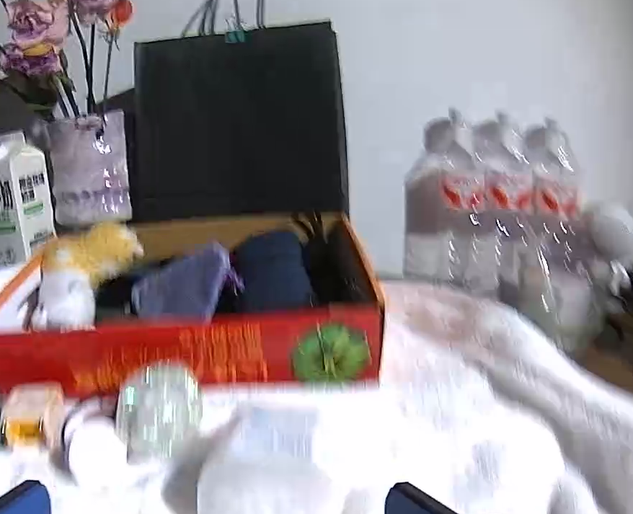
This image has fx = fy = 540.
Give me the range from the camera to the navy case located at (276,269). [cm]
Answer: 49.7 cm
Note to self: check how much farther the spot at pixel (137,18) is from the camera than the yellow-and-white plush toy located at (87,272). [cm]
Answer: 19.8 cm
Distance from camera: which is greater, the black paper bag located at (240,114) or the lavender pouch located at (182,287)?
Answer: The black paper bag
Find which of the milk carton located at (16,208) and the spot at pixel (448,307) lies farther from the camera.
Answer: The milk carton located at (16,208)
